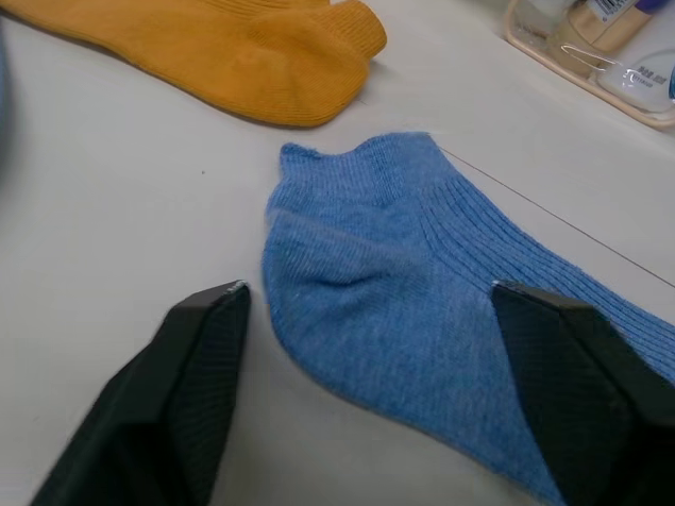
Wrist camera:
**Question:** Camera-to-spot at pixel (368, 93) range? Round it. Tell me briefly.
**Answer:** Depth: 7 inches.

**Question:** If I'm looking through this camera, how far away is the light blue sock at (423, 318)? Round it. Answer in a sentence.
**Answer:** It's roughly 4 inches from the lens.

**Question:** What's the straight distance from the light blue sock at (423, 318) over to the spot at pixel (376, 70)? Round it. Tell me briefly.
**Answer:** About 5 inches apart.

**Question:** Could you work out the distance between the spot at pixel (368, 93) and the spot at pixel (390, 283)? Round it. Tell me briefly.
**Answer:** roughly 4 inches

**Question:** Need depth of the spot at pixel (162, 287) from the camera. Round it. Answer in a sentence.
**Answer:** Its depth is about 4 inches.

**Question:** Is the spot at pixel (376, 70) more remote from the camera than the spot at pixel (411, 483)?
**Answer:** yes

